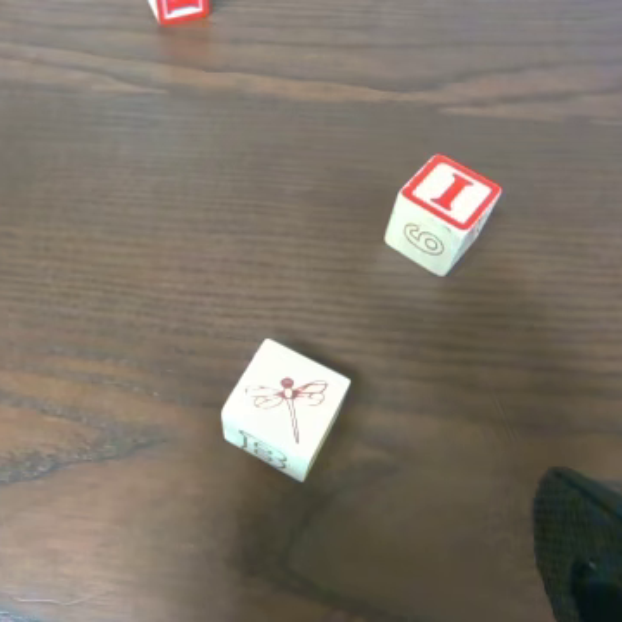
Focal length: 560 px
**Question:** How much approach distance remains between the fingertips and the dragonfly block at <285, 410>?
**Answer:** 6.9 cm

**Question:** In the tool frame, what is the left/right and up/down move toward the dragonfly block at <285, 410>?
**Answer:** 1.0 cm right, 2.7 cm down

